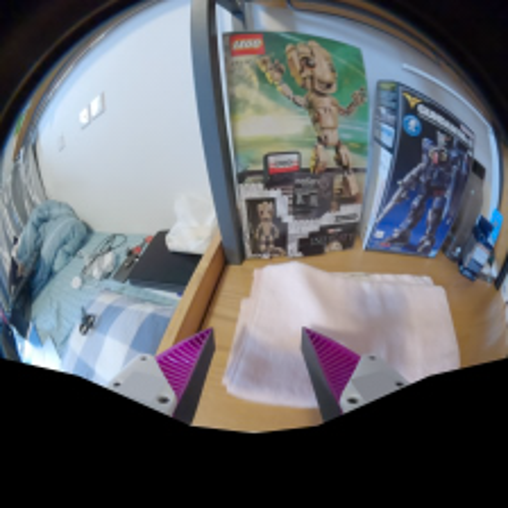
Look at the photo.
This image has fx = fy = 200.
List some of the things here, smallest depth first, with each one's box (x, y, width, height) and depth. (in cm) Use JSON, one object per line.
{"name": "white folded cloth", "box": [222, 261, 238, 147], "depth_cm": 20.7}
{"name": "blue plaid pillow", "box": [61, 290, 114, 96], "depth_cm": 27.3}
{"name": "black laptop", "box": [129, 231, 73, 62], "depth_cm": 49.5}
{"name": "white plastic bag", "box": [166, 195, 49, 59], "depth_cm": 50.1}

